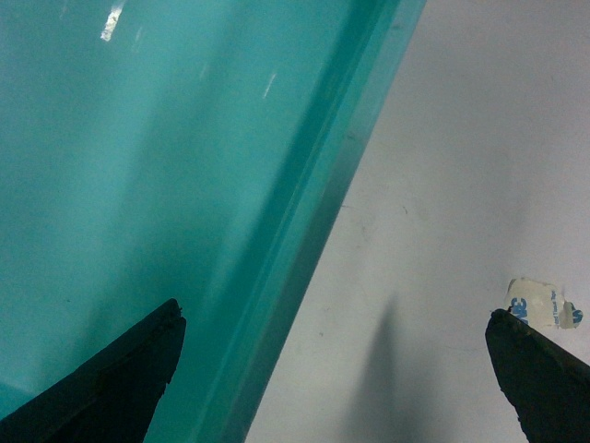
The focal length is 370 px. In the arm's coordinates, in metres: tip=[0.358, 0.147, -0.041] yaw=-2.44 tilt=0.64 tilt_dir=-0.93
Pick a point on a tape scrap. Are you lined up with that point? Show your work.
Tape scrap: pixel (544, 305)
Where the gripper would land if lowered vertically: (319, 300)
Gap right in the picture ≈ 0.100 m
Gap up in the picture ≈ -0.001 m
Picture right, in the arm's axes = (cos(yaw), sin(yaw)) = (cos(-2.44), sin(-2.44)) = (-0.764, -0.645)
Picture up, in the arm's axes = (-sin(yaw), cos(yaw)) = (0.645, -0.764)
Move = gap right × picture right + gap up × picture up = 0.100 × (-0.764, -0.645) + (-0.001) × (0.645, -0.764) = (-0.077, -0.064) m
Target = tip + move = (0.358, 0.147) + (-0.077, -0.064) = (0.281, 0.083) m
Distance to move = √((-0.077)² + (-0.064)²) = 0.100 m
Lined up (within 0.02 m)? 0.100 ≥ 0.02, so no
